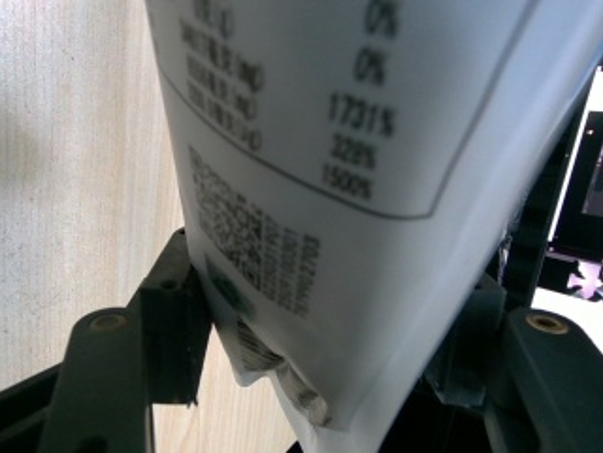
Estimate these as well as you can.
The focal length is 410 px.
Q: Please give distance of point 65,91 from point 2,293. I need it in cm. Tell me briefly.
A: The Euclidean distance from point 65,91 to point 2,293 measures 7.9 centimetres.
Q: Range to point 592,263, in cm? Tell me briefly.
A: In camera coordinates, point 592,263 has a depth of 115.8 centimetres.
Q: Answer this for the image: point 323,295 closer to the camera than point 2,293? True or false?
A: True.
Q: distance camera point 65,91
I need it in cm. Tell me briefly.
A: The z-distance from the camera to point 65,91 is 14.6 centimetres.
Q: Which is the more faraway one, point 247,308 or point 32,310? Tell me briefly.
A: In this photo, of point 247,308 and point 32,310, the more distant one is point 32,310.
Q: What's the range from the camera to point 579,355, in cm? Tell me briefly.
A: The distance from the camera to point 579,355 is 6.5 centimetres.
